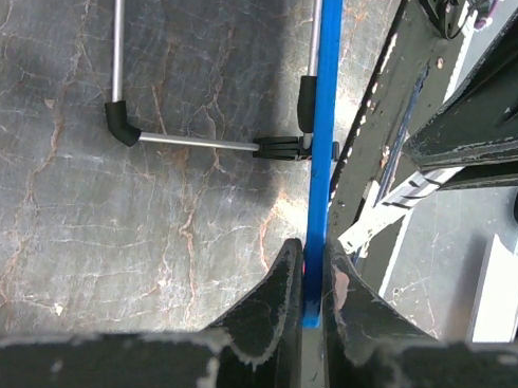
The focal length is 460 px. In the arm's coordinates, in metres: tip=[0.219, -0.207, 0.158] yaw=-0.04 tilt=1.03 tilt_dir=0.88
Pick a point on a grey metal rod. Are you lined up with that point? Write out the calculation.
Grey metal rod: at (154, 137)
Spot straight below the gripper: (119, 201)
Offset right in the picture ≈ 0.019 m
Offset up in the picture ≈ 0.035 m
Picture right, in the arm's axes = (cos(yaw), sin(yaw)) = (cos(-0.04), sin(-0.04)) = (0.999, -0.040)
Picture up, in the arm's axes = (-sin(yaw), cos(yaw)) = (0.040, 0.999)
Move = offset right × picture right + offset up × picture up = 0.019 × (0.999, -0.040) + 0.035 × (0.040, 0.999) = (0.020, 0.034) m
New position = tip + move = (0.219, -0.207) + (0.020, 0.034) = (0.239, -0.173) m
Distance to move = √(0.020² + 0.034²) = 0.039 m
Lined up (within 0.02 m)? 0.039 ≥ 0.02, so no
